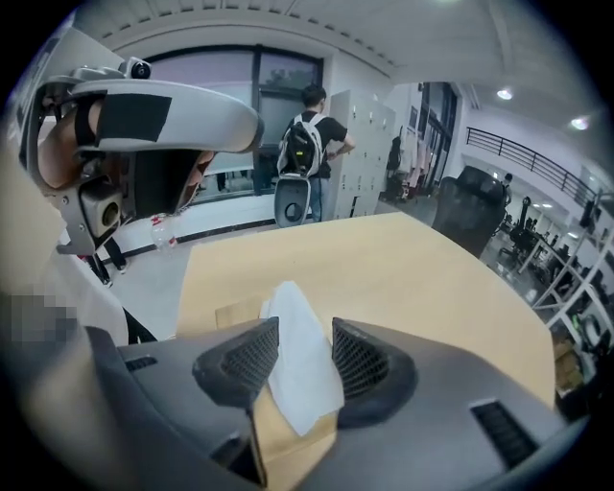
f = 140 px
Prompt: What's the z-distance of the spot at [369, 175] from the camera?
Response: That's 184.9 cm.

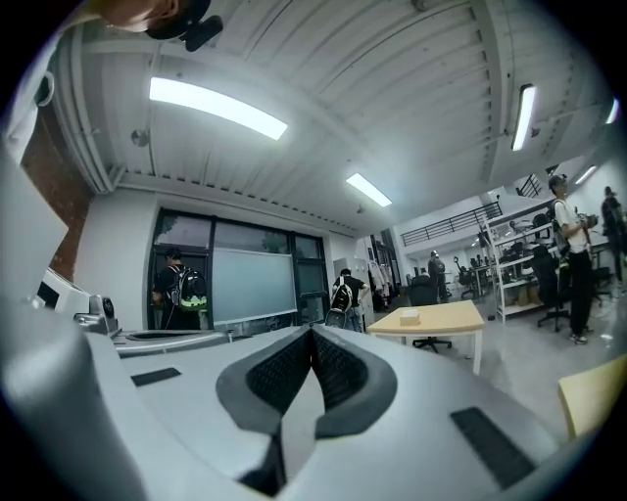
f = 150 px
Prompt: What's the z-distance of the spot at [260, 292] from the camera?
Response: That's 253.5 cm.

